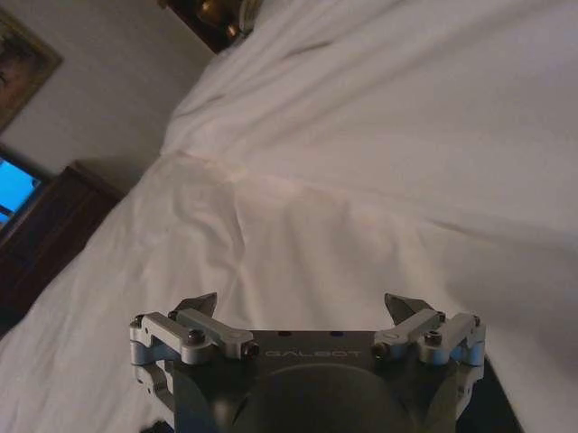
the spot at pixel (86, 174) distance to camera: 9.2 feet
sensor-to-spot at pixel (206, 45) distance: 10.4 feet
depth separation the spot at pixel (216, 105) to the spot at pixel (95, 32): 7.2 feet
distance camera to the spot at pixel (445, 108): 0.7 feet
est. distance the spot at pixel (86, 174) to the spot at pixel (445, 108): 10.2 feet
